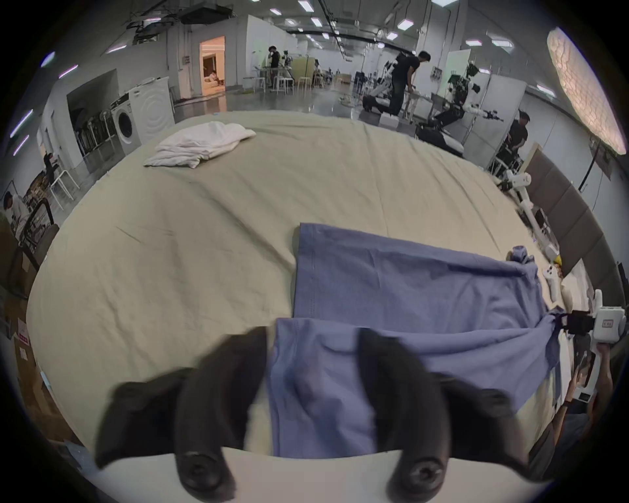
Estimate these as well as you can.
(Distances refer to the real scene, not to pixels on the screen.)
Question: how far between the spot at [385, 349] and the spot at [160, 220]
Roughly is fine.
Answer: 34 cm

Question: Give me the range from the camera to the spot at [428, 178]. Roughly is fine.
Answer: 40 cm

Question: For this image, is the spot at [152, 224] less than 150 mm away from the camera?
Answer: Nope

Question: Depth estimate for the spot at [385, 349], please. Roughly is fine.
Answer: 8 cm

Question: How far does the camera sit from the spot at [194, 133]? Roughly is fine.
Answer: 37 cm

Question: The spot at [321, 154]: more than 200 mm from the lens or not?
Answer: Yep

